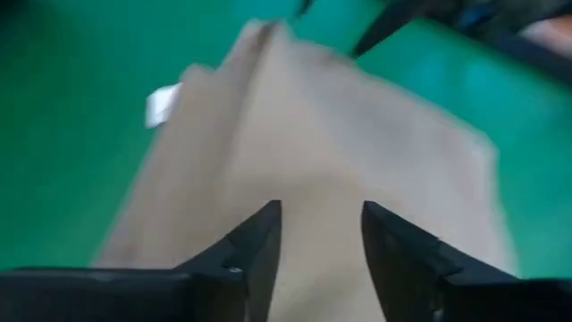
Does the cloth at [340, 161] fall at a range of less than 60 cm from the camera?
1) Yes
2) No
1
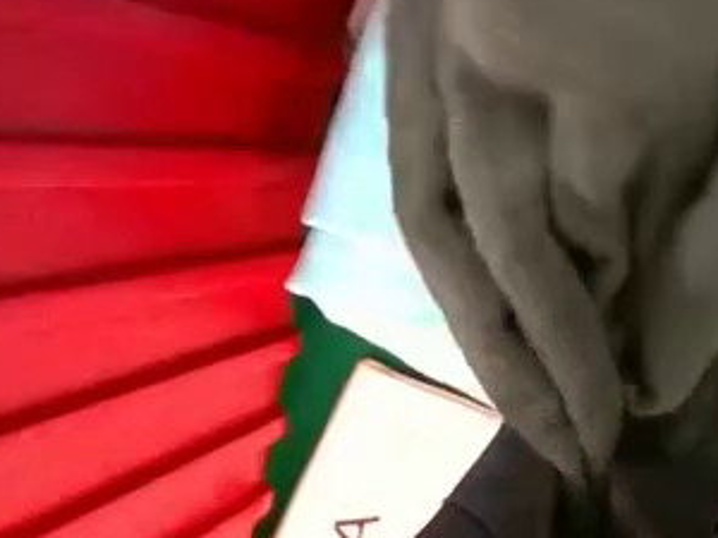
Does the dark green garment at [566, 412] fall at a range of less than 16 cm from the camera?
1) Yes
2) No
1
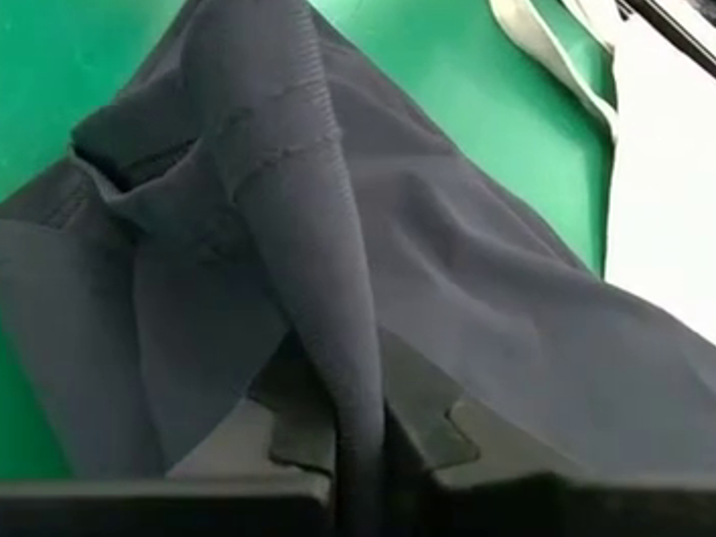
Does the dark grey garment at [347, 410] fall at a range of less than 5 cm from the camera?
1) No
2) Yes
1
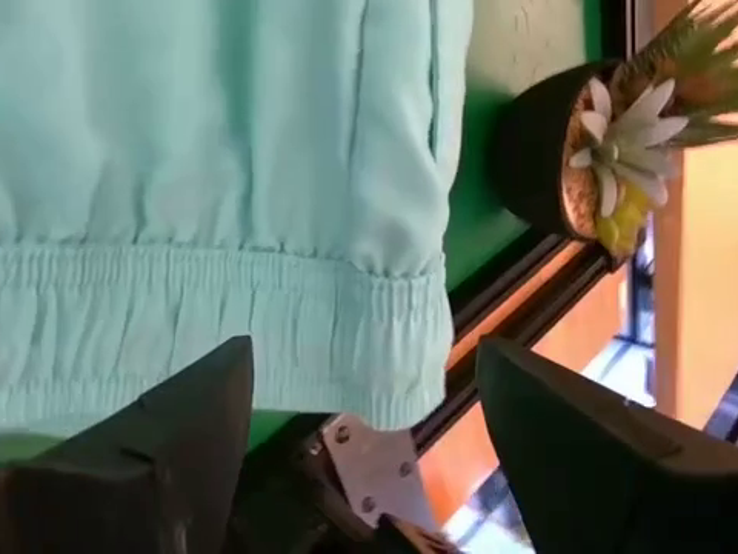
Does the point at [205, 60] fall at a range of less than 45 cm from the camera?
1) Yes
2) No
1
